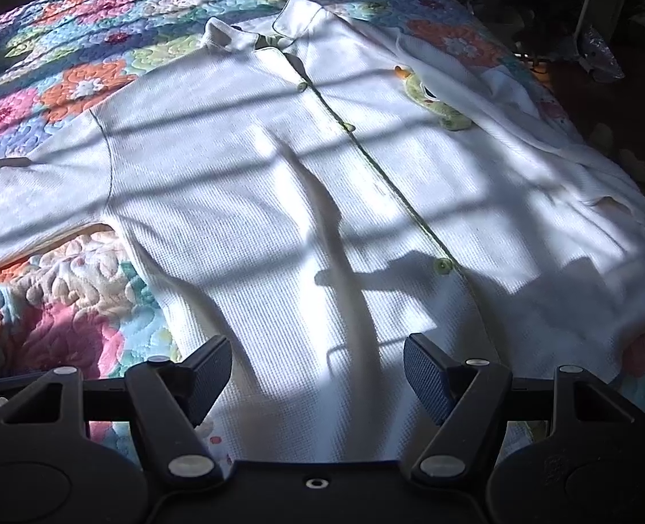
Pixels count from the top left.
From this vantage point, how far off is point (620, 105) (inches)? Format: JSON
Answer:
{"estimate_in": 60.5}
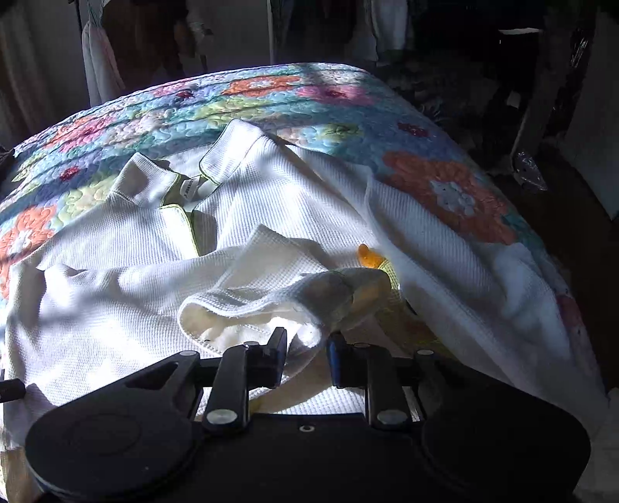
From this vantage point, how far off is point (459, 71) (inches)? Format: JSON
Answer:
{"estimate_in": 40.5}
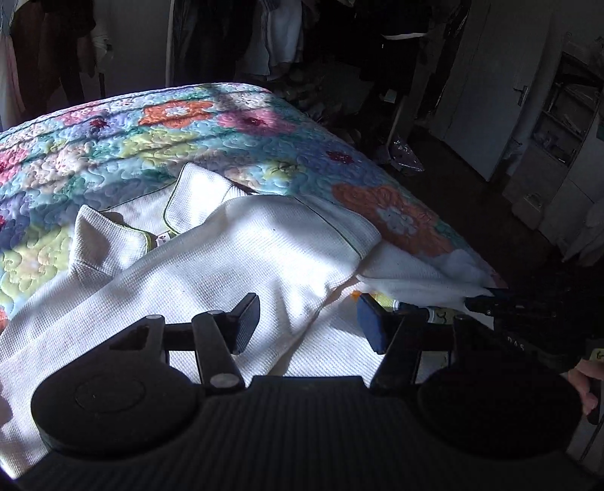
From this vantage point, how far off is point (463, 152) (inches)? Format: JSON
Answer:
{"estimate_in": 96.3}
